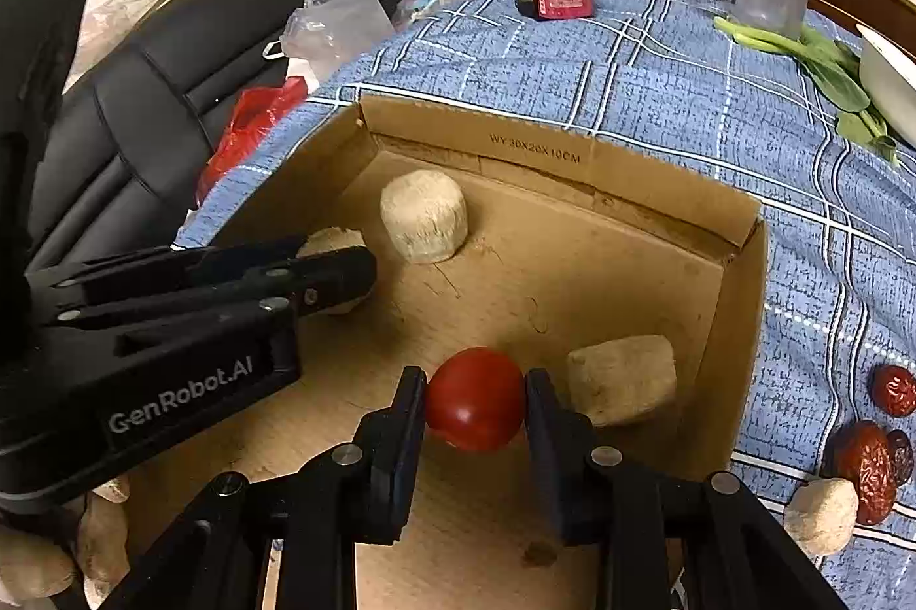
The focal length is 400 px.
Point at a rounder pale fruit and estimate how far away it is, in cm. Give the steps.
Location: (423, 216)
Opposite edges: (411, 172), (440, 261)
Apparent span = √((440 − 411)² + (261 − 172)²) = 94 px
Real span ≈ 3.9 cm
Depth = focal length × real span ÷ apparent span = 400 × 3.9 ÷ 94 = 16.6 cm
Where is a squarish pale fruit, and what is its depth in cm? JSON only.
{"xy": [623, 379], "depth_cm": 11.1}
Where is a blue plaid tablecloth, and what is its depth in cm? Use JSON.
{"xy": [674, 85], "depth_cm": 20.8}
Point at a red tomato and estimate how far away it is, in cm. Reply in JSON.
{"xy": [475, 399], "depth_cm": 10.7}
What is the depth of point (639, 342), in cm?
11.6
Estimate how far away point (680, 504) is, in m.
0.06
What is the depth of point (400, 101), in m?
0.19
